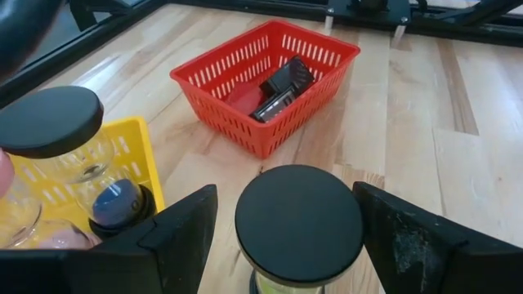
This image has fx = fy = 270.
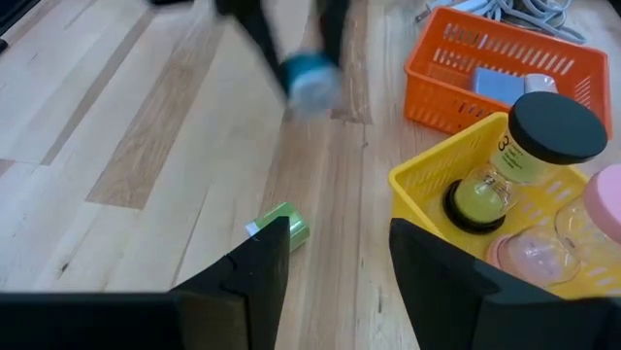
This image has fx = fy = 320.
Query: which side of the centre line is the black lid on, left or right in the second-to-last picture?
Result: left
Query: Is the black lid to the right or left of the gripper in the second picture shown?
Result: right
